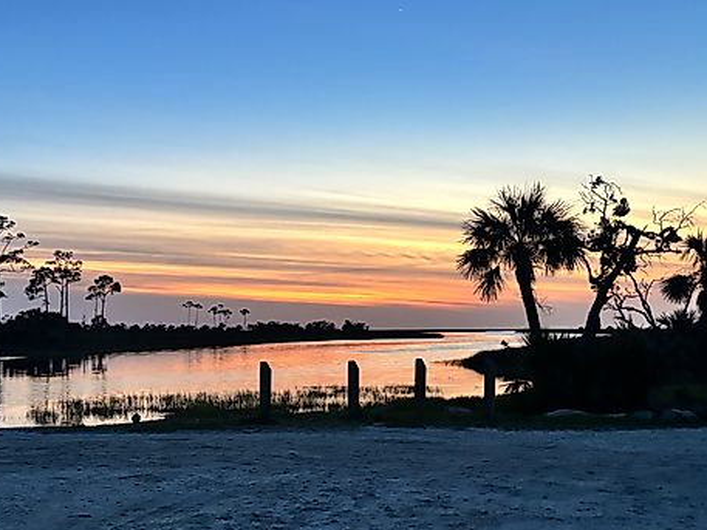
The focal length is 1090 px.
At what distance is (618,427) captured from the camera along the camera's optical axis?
763 inches

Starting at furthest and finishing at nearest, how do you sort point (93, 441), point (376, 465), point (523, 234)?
point (523, 234), point (93, 441), point (376, 465)

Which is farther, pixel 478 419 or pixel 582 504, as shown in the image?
pixel 478 419

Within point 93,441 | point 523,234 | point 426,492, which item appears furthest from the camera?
point 523,234

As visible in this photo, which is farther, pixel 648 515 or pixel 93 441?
pixel 93 441

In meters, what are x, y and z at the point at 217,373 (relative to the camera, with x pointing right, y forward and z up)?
(-6.72, 53.57, -5.35)

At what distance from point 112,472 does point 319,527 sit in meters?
4.18

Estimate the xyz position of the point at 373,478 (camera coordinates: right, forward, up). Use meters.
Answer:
(0.22, 12.18, -2.38)

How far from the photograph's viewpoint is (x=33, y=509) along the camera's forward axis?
10.2 meters

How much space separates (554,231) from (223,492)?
1079 inches

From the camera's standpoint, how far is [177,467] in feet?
43.1

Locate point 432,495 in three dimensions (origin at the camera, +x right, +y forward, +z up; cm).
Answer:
(79, 1100, -232)

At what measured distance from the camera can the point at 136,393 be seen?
37.4 meters

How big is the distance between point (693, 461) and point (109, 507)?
7343mm

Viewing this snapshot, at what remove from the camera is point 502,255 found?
3738cm

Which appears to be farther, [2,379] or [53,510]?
[2,379]

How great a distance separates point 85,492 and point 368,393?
77.9 ft

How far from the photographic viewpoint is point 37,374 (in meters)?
52.1

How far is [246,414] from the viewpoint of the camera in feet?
77.1

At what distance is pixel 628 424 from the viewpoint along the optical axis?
20.0 meters

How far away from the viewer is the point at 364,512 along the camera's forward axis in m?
10.0

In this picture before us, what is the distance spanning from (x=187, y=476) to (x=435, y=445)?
4.60 meters

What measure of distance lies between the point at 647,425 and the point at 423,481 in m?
8.91
